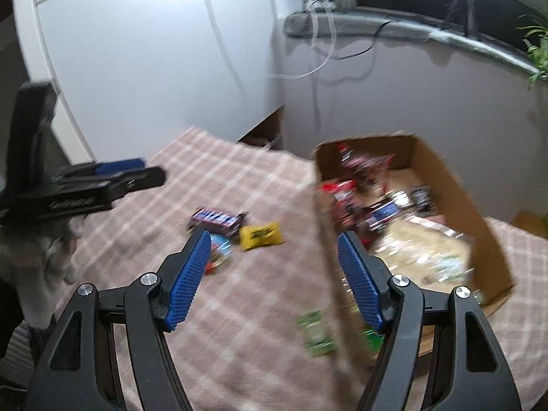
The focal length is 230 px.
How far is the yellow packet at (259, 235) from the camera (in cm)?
27.5
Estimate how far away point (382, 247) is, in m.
0.203
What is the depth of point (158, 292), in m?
0.067
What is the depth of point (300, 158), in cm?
94.2
